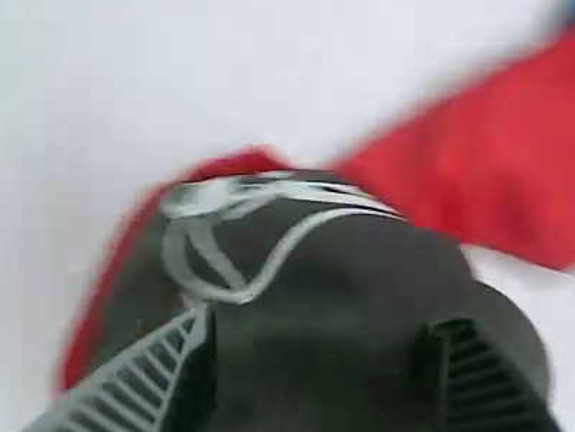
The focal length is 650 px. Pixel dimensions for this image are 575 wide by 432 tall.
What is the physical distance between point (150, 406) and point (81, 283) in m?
0.285

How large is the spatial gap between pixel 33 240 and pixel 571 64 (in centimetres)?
29.7

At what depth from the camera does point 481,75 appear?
0.972ft

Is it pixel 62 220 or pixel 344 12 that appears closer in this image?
pixel 344 12

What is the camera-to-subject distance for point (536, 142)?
0.280m

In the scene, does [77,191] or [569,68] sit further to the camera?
[77,191]

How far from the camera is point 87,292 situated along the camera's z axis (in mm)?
365

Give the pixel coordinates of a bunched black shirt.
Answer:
(311, 307)

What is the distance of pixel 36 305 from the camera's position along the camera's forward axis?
0.377 m

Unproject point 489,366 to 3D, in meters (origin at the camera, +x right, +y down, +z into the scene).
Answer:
(0.033, 0.025, 0.111)

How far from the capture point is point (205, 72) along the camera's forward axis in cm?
34.7

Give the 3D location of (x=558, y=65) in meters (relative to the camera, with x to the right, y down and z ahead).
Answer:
(0.114, -0.063, 0.282)

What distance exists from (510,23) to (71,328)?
27.8cm

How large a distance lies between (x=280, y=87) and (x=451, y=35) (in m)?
0.085

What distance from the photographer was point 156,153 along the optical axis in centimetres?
35.4

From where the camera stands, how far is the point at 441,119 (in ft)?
0.976

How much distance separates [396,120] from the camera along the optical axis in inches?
12.17

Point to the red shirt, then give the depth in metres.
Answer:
(556,146), 0.278 metres

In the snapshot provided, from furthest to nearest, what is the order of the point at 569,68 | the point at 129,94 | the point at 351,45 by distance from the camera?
the point at 129,94, the point at 351,45, the point at 569,68
